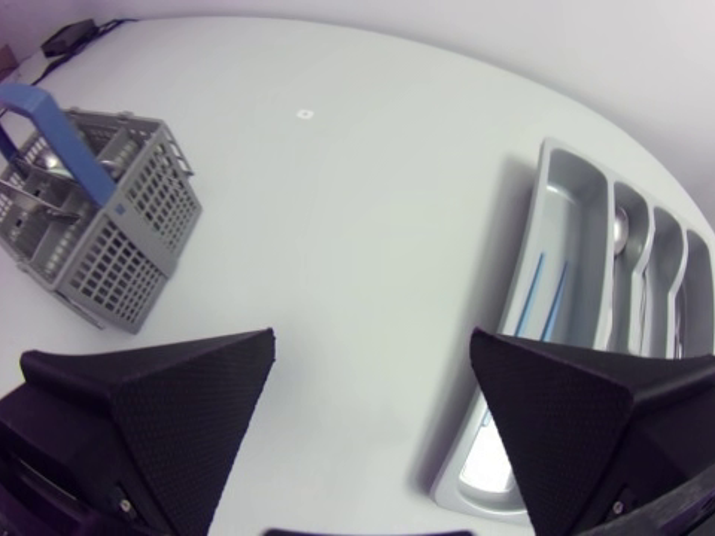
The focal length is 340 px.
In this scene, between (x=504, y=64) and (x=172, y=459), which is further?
(x=504, y=64)

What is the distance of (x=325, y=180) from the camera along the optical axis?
334mm

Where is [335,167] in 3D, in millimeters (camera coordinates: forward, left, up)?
(343, 23, 105)

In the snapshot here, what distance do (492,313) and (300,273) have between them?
171mm

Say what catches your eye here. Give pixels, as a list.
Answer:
- spoon [618, 235]

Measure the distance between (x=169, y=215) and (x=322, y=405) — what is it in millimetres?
202

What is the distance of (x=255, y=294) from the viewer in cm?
28.1

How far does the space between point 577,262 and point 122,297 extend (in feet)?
1.380

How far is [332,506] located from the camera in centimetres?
20.9

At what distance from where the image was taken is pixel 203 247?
0.978ft

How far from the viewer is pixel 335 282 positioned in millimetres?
288

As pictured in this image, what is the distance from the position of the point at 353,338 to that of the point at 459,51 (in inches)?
20.03

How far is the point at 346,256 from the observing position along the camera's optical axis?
0.298 m

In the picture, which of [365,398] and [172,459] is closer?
[172,459]

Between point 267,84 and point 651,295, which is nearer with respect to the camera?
point 651,295

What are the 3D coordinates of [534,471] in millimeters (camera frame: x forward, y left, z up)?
(62, -41, -50)

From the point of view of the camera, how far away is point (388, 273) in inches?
11.50

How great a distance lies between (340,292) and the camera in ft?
0.929
